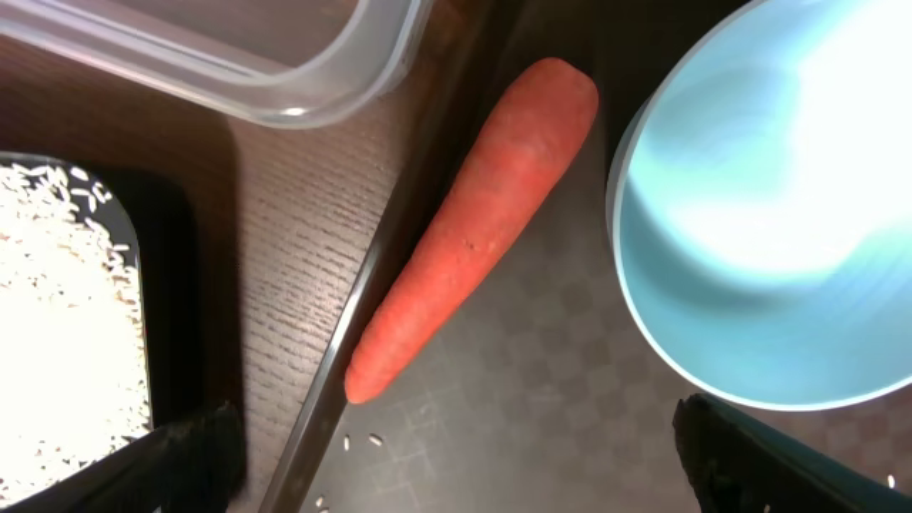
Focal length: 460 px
tool tip to the light-blue cup seen at (x=761, y=183), distance please
Use cm. Digits only.

14.5

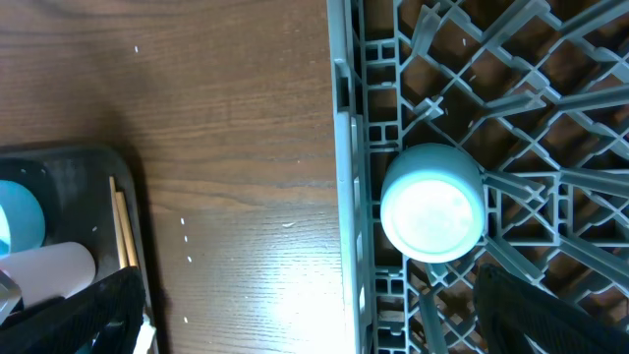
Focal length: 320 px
tool tip to the light-blue cup seen at (x=23, y=222), distance please
Use cm. Digits only.

40.1

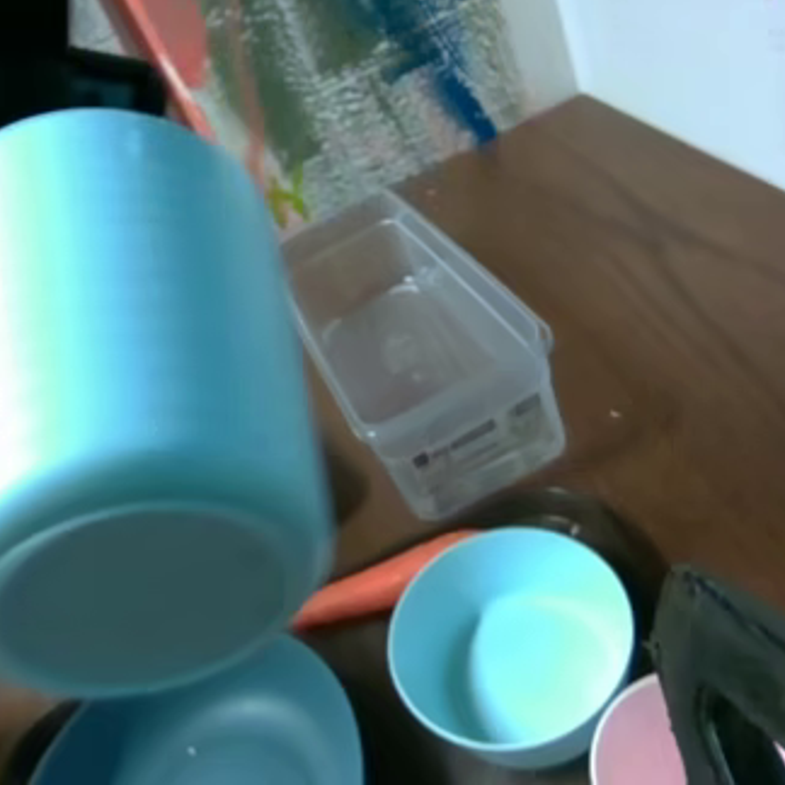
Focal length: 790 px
tool tip to the light-blue cup seen at (x=122, y=495), distance please
Use cm. Digits only.

2.7

